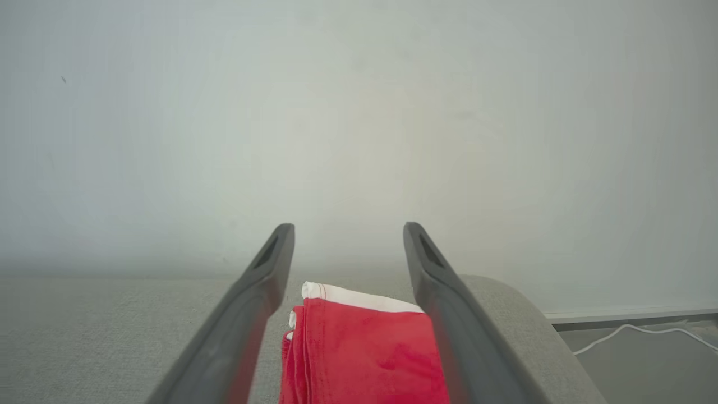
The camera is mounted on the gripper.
**How do the point at (164, 252) and the point at (115, 304) compare, which is closer to the camera?**
the point at (115, 304)

**How do the point at (368, 77) and the point at (328, 230) compare, which is closer to the camera?**
the point at (368, 77)

**How do the point at (560, 274) and the point at (459, 209) compare, which is closer to the camera?**
the point at (459, 209)

**Is it more than 30 cm from the camera to the point at (161, 205)? Return a boolean.**
true

